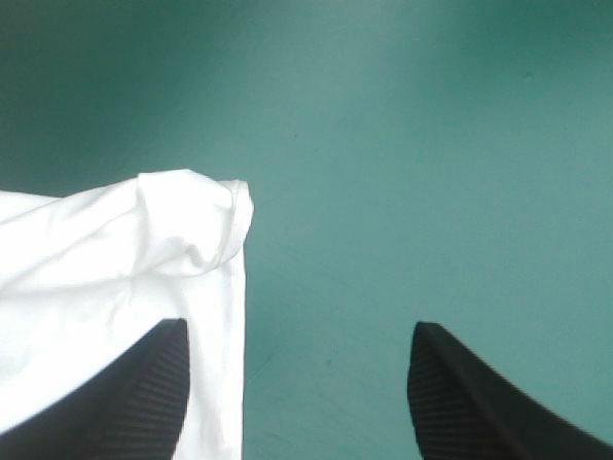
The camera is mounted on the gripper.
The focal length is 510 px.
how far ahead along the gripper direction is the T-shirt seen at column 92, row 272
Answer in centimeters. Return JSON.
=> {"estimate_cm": 15.7}
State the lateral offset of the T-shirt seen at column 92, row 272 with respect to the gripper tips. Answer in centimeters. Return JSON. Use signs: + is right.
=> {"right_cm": -11.7}
